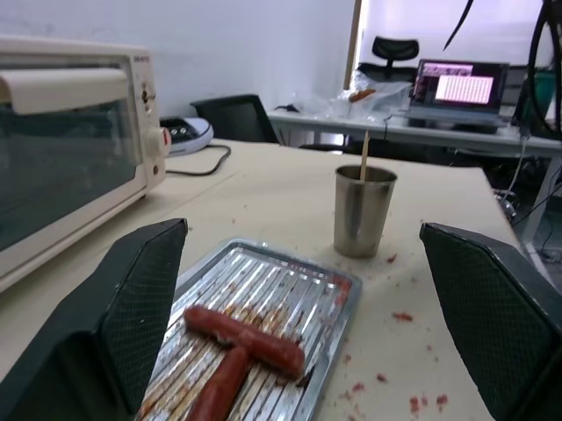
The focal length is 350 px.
Let's figure out how wide the cup is. Report lengths in centimeters. Digits only. Answer: 5.1
What is the longest measurement of the cup? Report lengths in centimeters. Digits only. Answer: 9.8
